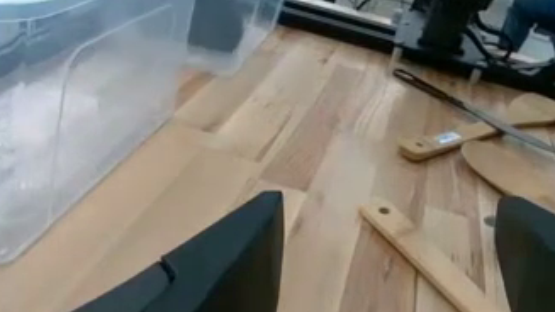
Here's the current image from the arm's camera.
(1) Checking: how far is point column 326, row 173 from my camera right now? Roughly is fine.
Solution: approximately 47 cm
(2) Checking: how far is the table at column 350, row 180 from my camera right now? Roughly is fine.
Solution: approximately 47 cm
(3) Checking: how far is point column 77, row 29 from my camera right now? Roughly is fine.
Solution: approximately 30 cm
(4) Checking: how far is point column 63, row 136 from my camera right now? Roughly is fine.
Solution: approximately 34 cm
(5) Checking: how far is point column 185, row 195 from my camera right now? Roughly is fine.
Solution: approximately 41 cm
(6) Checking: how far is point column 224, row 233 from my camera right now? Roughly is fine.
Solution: approximately 9 cm
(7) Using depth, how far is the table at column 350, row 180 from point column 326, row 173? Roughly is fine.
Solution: approximately 2 cm
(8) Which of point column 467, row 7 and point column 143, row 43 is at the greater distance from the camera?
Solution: point column 467, row 7
